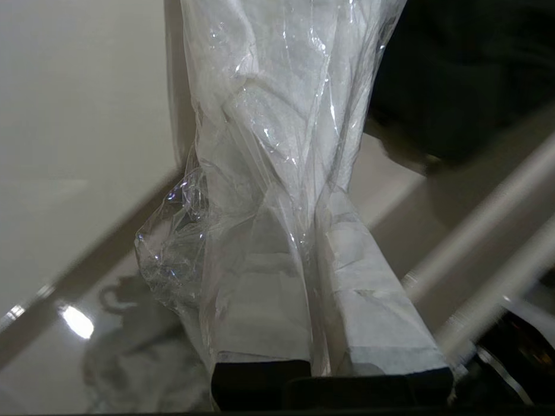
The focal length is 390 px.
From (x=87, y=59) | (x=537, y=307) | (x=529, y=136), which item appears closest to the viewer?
(x=87, y=59)

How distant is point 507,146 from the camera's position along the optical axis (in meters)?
0.386

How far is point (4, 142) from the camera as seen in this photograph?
0.223 meters

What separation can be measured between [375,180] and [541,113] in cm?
16.9

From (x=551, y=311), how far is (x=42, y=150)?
32.25 inches

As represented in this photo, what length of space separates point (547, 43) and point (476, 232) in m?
0.219

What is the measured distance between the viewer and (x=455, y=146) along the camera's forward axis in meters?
0.407

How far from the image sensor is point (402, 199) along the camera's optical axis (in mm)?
436

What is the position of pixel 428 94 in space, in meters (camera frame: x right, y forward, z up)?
(0.156, 0.406, 0.118)

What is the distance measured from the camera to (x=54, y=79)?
0.743ft

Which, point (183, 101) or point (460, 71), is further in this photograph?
point (460, 71)

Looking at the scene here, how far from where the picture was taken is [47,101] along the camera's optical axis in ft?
0.742

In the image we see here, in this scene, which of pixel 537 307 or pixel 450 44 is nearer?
pixel 450 44

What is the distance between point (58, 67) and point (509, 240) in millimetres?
341

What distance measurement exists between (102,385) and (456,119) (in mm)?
452

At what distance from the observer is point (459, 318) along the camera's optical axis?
0.907 ft

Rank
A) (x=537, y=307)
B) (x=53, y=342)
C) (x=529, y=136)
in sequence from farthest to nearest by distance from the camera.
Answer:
(x=537, y=307), (x=53, y=342), (x=529, y=136)

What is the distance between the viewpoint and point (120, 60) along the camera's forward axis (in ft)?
0.764

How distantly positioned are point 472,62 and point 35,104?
15.51 inches

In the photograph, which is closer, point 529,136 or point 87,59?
point 87,59

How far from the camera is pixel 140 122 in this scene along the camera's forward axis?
236 millimetres

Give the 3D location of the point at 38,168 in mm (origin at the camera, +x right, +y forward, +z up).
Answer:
(-144, 226, 24)

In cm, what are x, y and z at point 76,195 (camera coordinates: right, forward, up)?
(-12.2, 23.1, 0.8)
